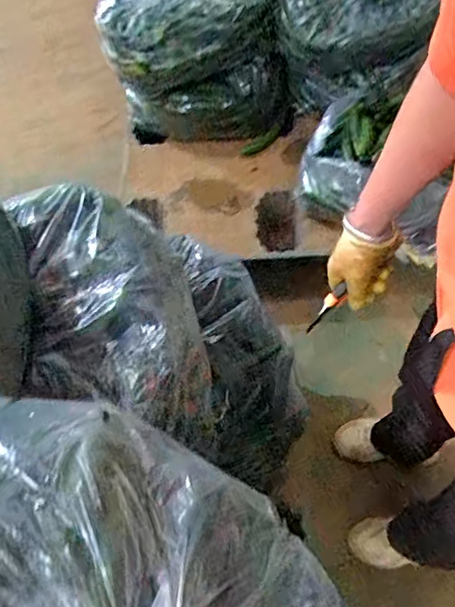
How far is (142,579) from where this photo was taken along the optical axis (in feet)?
1.271

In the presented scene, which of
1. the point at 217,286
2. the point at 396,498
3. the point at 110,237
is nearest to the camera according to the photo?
the point at 110,237

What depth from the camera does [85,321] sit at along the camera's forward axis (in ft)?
2.116

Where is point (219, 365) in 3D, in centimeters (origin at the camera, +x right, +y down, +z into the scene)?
(-1.3, 10.0, 83.2)

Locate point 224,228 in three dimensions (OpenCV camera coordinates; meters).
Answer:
(-0.009, -0.213, 1.486)

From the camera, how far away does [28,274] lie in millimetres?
651

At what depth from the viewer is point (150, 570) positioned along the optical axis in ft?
1.295

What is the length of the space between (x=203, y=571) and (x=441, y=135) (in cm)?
45.7

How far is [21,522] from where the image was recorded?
371 millimetres

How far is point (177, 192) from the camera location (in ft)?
5.048

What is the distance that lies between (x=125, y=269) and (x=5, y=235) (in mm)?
150

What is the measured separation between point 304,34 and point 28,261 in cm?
114.3

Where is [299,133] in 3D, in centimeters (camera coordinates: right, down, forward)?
(21.8, -51.3, 157.7)

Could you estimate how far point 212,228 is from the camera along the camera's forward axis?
4.870ft

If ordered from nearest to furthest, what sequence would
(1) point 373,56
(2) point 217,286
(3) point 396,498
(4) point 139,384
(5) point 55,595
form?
(5) point 55,595, (4) point 139,384, (2) point 217,286, (3) point 396,498, (1) point 373,56

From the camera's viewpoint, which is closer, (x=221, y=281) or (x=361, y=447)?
(x=221, y=281)

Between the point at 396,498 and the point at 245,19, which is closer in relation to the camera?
the point at 396,498

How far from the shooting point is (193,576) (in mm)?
402

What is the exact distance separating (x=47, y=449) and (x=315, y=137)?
112.5 centimetres

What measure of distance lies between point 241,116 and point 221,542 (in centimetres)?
134.6

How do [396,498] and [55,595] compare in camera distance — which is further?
[396,498]

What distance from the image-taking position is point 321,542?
1.109 m

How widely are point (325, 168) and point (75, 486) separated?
3.584 feet
